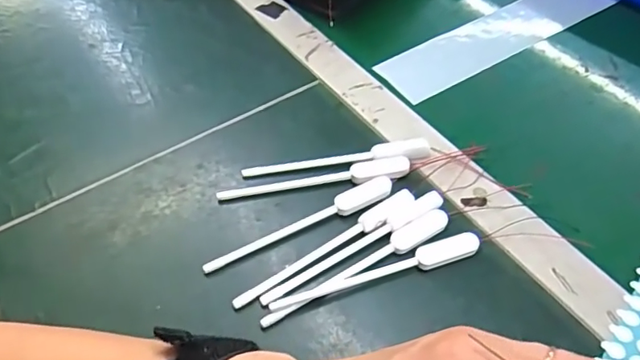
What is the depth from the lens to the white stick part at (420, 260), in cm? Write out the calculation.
Edges: (270, 310), (480, 239)
Real size across the line of sight ≈ 14.5 cm
Size in pixels = √((480 - 270)² + (310 - 239)²) = 222 px
Focal length ≈ 530 px
Depth = focal length × real size / size in pixels = 530 × 14.5 / 222 = 34.6 cm
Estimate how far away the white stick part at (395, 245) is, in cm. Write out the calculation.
Edges: (260, 323), (447, 214)
Real size across the line of sight ≈ 14.3 cm
Size in pixels = √((447 - 260)² + (323 - 214)²) = 216 px
Depth = focal length × real size / size in pixels = 530 × 14.3 / 216 = 35.1 cm
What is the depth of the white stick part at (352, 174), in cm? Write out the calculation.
Edges: (217, 193), (410, 165)
Real size across the line of sight ≈ 14.8 cm
Size in pixels = √((410 - 217)² + (193 - 165)²) = 195 px
Depth = focal length × real size / size in pixels = 530 × 14.8 / 195 = 40.2 cm
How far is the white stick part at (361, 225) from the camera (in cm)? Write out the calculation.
Edges: (235, 309), (411, 193)
Real size across the line of sight ≈ 14.3 cm
Size in pixels = √((411 - 235)² + (309 - 193)²) = 211 px
Depth = focal length × real size / size in pixels = 530 × 14.3 / 211 = 35.9 cm
